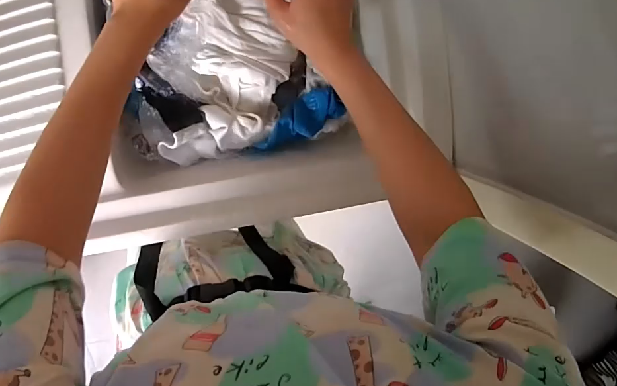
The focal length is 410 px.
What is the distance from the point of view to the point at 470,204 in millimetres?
378

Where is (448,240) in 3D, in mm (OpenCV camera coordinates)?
(125, 39, 342)

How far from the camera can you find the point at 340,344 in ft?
0.859

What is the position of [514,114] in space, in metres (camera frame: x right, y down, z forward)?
(0.263, -0.099, 0.460)

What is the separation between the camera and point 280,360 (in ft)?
0.813

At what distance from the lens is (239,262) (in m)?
0.466

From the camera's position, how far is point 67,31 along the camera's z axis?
400 millimetres

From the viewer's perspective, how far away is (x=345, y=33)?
418 mm

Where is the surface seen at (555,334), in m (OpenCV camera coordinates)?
(0.191, 0.098, 0.251)

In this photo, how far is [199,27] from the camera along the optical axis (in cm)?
47.1

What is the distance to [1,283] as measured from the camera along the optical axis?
0.674ft

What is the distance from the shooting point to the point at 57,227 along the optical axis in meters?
0.263
